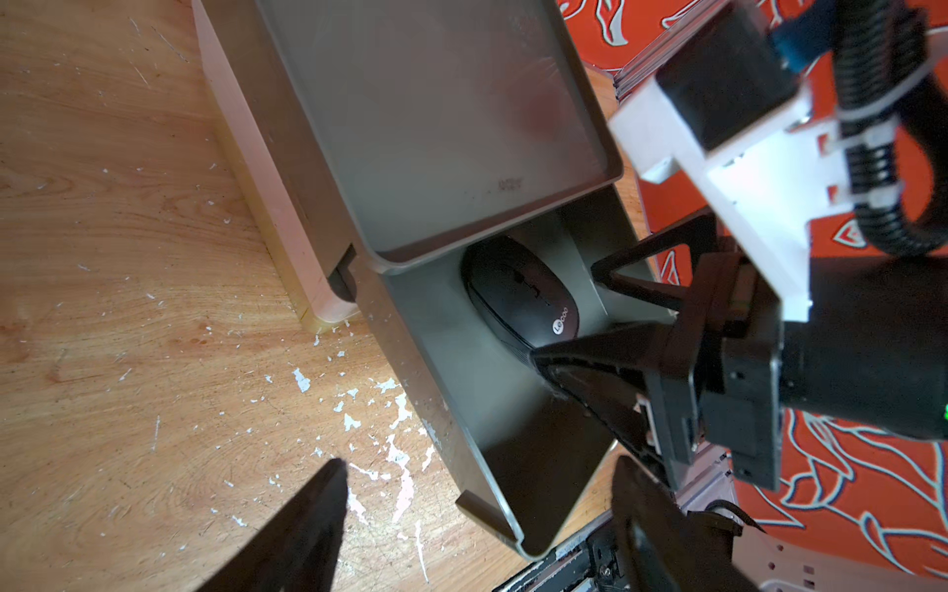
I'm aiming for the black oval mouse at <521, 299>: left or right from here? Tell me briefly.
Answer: Measured against the claw, the black oval mouse at <521, 299> lies right.
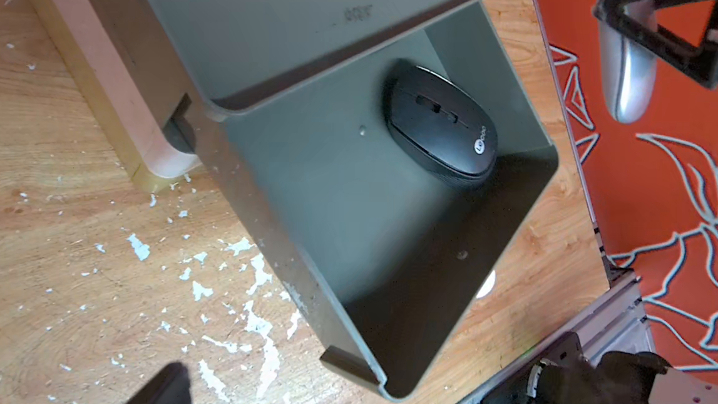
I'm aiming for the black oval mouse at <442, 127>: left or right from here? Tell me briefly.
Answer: Measured against the claw, the black oval mouse at <442, 127> lies right.
